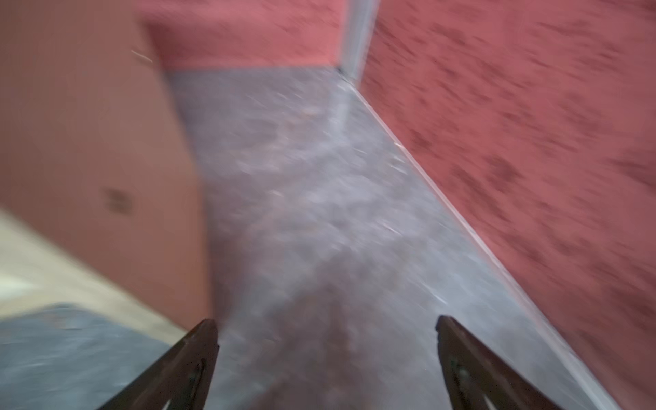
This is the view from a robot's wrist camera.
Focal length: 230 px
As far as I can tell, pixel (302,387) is 15 centimetres from the camera.
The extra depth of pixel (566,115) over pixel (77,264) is 14 centimetres.
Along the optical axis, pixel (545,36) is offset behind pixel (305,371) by 5 centimetres.
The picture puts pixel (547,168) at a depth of 23 centimetres.
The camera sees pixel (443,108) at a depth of 32 centimetres.
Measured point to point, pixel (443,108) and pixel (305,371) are 33 centimetres apart.
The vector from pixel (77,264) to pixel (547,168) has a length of 34 centimetres.
